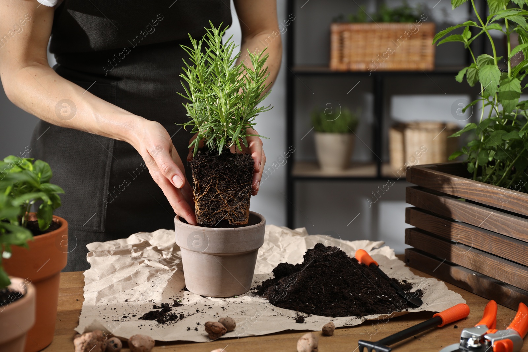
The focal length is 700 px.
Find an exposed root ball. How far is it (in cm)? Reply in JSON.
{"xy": [221, 187], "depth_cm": 101.0}
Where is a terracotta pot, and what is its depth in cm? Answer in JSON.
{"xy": [219, 256], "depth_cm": 101.5}
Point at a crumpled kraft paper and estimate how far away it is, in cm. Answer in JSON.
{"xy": [165, 283], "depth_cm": 105.2}
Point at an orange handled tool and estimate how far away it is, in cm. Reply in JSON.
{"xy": [395, 285], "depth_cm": 103.6}
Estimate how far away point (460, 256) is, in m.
1.068
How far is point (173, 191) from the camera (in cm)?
104.4
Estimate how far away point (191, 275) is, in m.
1.037
